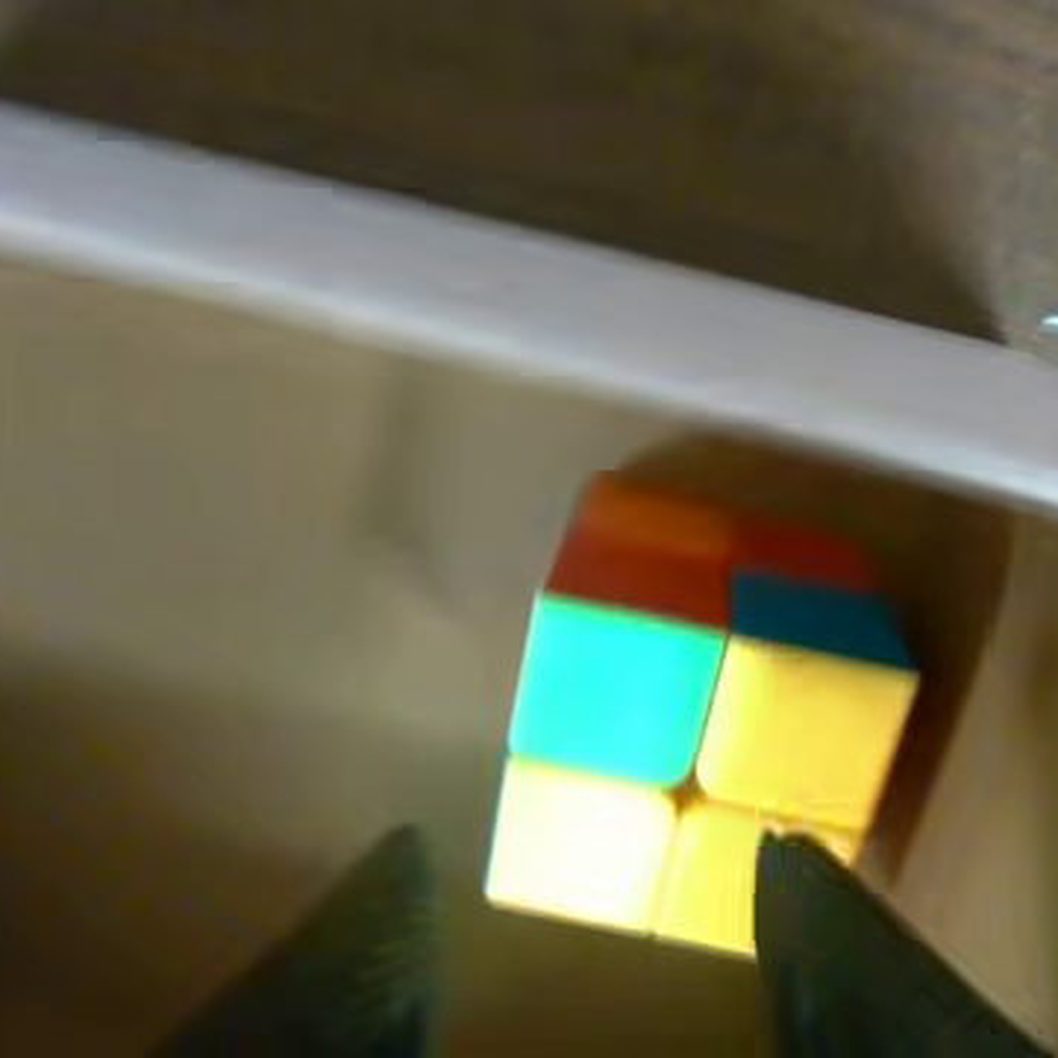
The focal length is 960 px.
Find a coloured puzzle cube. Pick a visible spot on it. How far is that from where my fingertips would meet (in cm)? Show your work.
Where the fingertips would meet: at (603, 875), depth ~ 9.5 cm
Coloured puzzle cube: at (715, 692), depth ~ 12.4 cm
Forward = object depth - fingertip depth = 12.4 - 9.5 = 2.9 cm
Right of the fingertips ~ 1.4 cm
Down from the fingertips ~ -1.3 cm
Straight-line distance = sqrt(forward**2 + right**2 + down**2) = sqrt(2.9**2 + 1.4**2 + (-1.3)**2) = 3.5 cm
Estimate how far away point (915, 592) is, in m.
0.17
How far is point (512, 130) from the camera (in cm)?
15.3
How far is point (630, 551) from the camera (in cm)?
14.2
